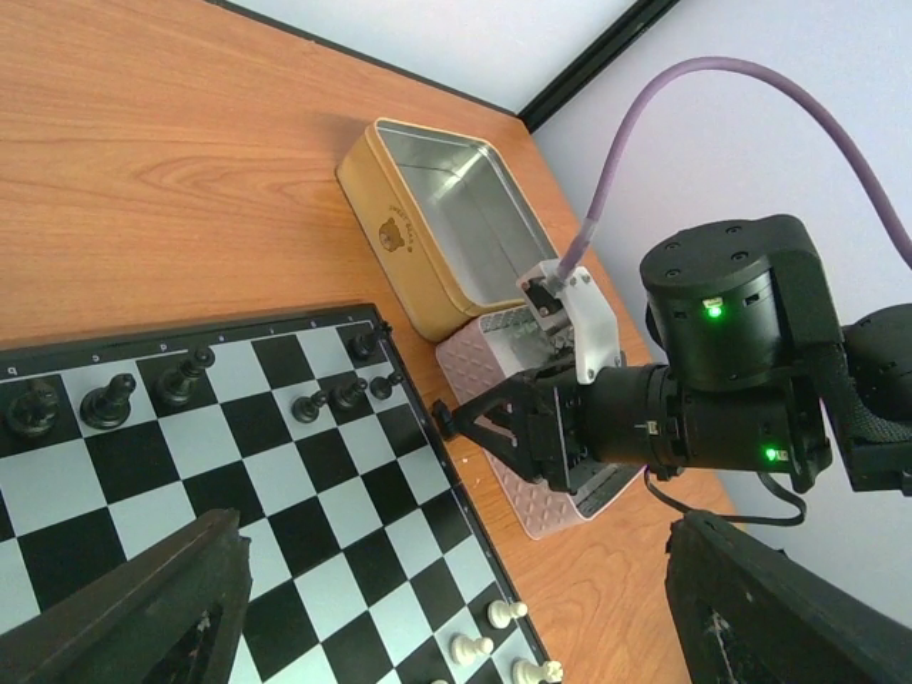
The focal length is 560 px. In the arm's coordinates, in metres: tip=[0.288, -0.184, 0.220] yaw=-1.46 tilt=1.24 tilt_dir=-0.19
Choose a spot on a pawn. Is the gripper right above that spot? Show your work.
Pawn: at (466, 649)
Spot straight below the gripper: (124, 682)
Gap right in the picture: about 0.166 m
Gap up in the picture: about 0.033 m
Picture right, in the arm's axes = (cos(yaw), sin(yaw)) = (cos(-1.46), sin(-1.46)) = (0.111, -0.994)
Picture up, in the arm's axes = (-sin(yaw), cos(yaw)) = (0.994, 0.111)
Move = gap right * picture right + gap up * picture up = 0.166 * (0.111, -0.994) + 0.033 * (0.994, 0.111) = (0.051, -0.161) m
Goal = tip + move = (0.288, -0.184) + (0.051, -0.161) = (0.339, -0.345) m
Length of the move = sqrt(0.051^2 + (-0.161)^2) = 0.169 m
Lined up (within 0.02 m)? 0.169 >= 0.02, so no
